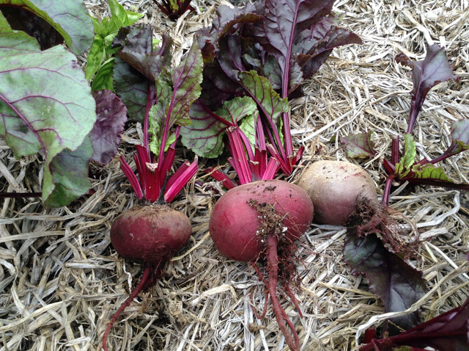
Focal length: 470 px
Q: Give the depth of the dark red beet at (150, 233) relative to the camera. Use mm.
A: 414 millimeters
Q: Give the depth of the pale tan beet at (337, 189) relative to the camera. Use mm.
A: 436 millimeters
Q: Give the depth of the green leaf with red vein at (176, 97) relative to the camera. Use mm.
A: 447 millimeters
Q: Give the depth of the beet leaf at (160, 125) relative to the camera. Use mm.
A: 460 millimeters
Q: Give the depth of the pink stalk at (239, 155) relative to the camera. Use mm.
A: 471 millimeters
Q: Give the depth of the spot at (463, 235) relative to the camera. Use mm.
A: 437 millimeters
